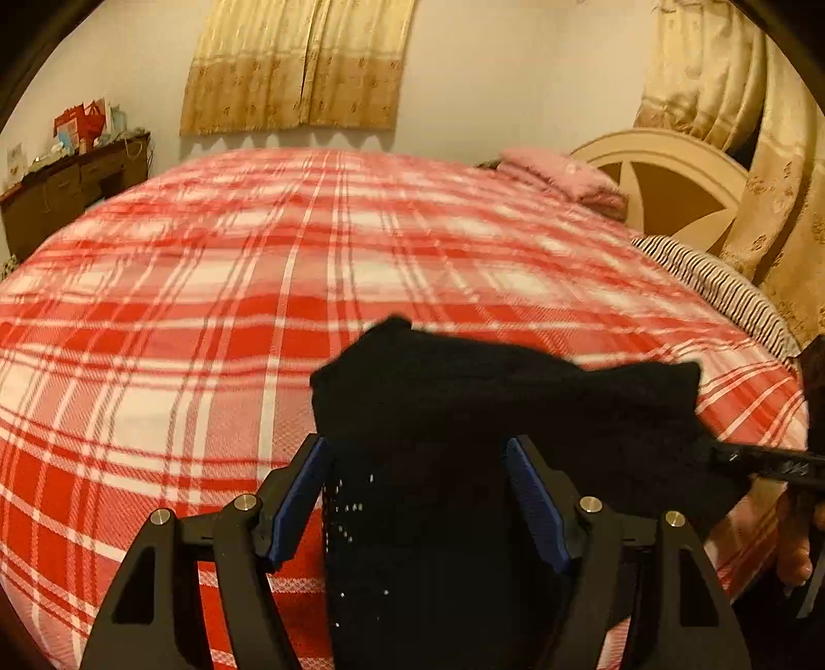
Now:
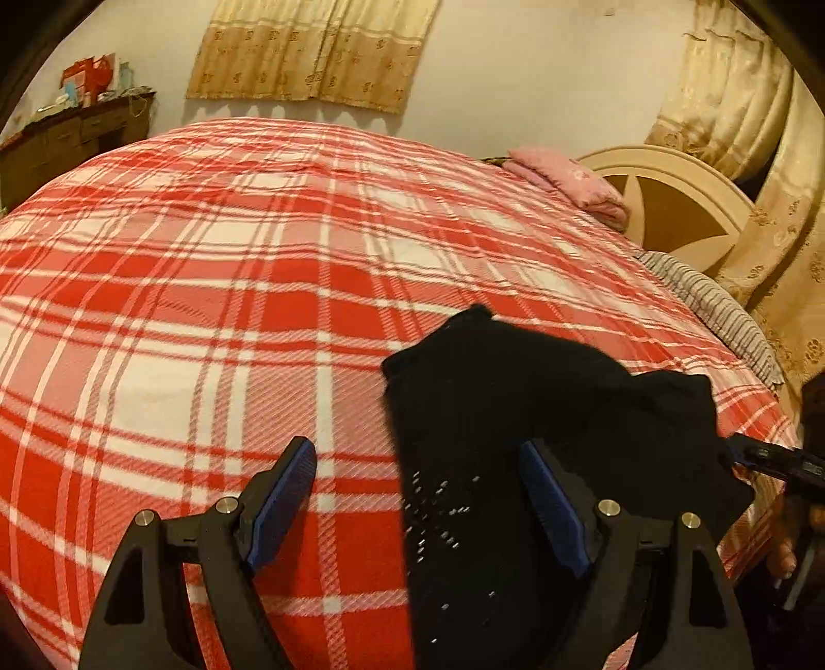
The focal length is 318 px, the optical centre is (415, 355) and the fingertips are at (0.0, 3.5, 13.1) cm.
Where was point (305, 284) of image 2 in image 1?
[265, 317]
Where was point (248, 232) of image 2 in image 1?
[224, 272]
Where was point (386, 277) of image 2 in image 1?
[342, 301]
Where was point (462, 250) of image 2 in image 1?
[427, 264]
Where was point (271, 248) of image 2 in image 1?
[241, 286]
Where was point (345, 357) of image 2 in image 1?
[291, 379]
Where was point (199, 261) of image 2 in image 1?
[181, 304]
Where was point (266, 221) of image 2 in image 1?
[241, 259]
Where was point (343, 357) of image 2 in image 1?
[289, 379]
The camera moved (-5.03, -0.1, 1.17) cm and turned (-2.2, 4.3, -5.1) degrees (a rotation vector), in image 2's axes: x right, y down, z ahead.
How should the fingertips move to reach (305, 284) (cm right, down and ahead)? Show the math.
Match in image 1: (265, 317)
Lens distortion: too large to triangulate
Estimated depth ≈ 18.5 cm
Right of the camera ≈ -6.8 cm
Down from the camera ≈ -4.4 cm
Offset = (right, down, depth) - fingertips = (-6.8, -4.4, 18.5) - (0.0, 3.5, 13.1) = (-6.8, -7.9, 5.4) cm
Between the fingers? no
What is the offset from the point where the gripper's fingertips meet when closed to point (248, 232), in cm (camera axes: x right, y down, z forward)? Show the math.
Match in image 1: (224, 272)
Lens distortion: too large to triangulate
Estimated depth ≈ 21.7 cm
Right of the camera ≈ -13.5 cm
Down from the camera ≈ -10.0 cm
Offset = (right, down, depth) - fingertips = (-13.5, -10.0, 21.7) - (0.0, 3.5, 13.1) = (-13.5, -13.5, 8.6) cm
Between the fingers? no
